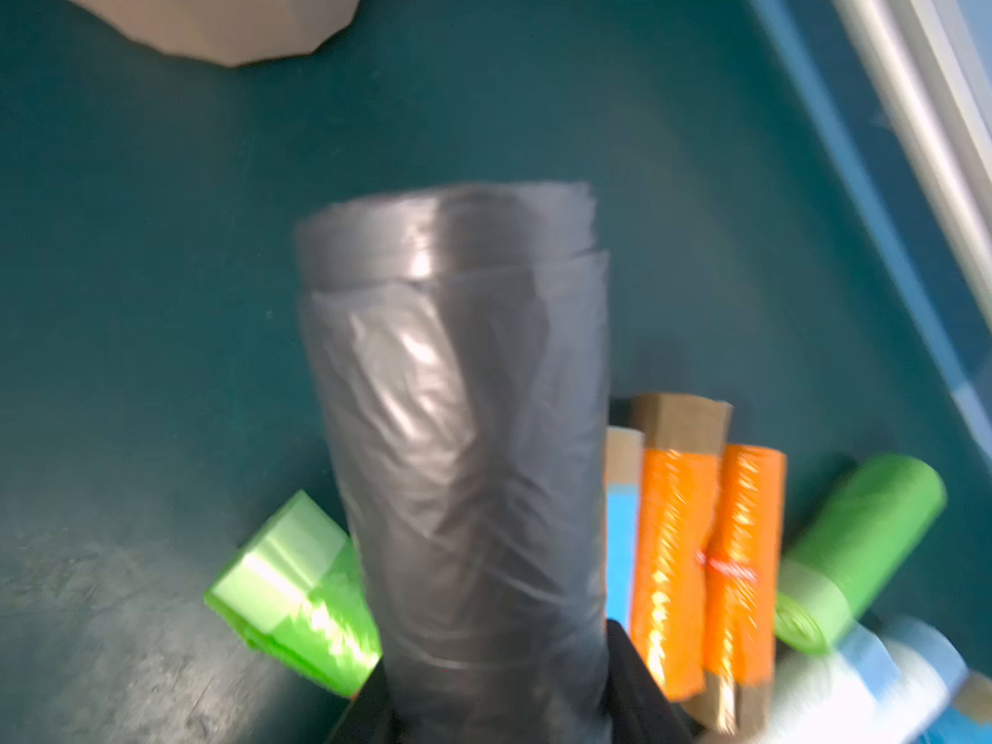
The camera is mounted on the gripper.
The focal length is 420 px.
Input: In a depth map from this camera where larger values mean farther, would the green roll at <877, 515> have a larger value than the gray roll at <455, 334>?
Output: yes
Input: If a scanner bar swept this photo starting at its right side, which would it pass over sooner, the gray roll at <455, 334> or the green roll at <877, 515>?
Output: the green roll
Input: Would the green roll at <877, 515> appear on the right or left if this photo were shown unmirrored?
Output: right
